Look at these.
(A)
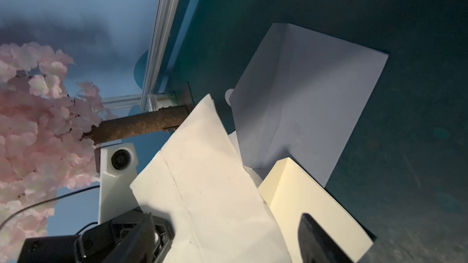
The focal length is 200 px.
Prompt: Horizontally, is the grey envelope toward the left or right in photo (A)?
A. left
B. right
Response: B. right

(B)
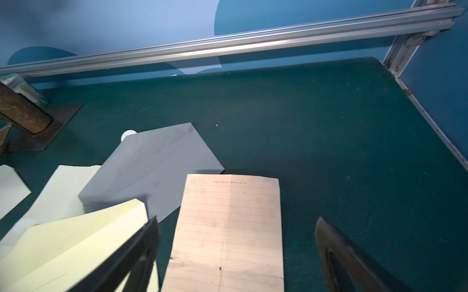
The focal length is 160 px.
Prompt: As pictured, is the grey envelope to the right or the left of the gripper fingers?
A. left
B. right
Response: A. left

